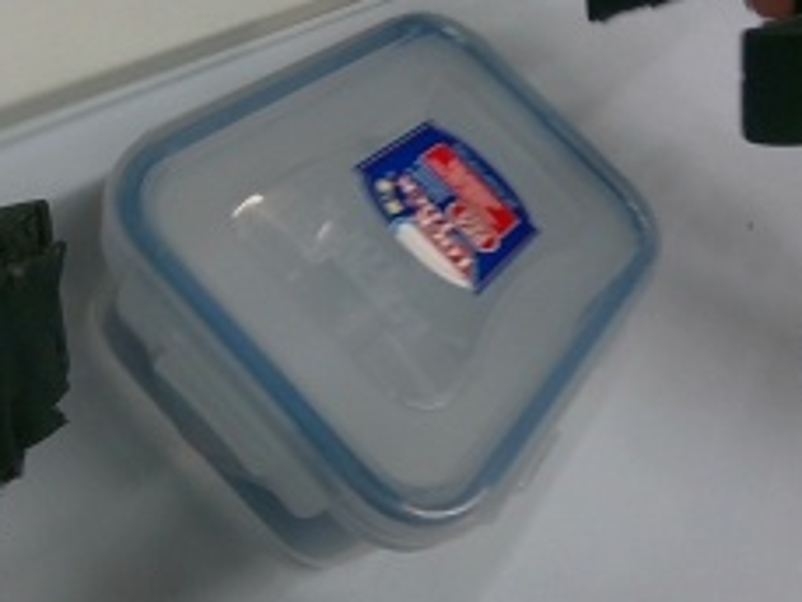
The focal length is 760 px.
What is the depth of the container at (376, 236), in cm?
15.2
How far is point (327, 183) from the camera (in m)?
0.157
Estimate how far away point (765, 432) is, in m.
0.250
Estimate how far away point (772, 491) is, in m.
0.236
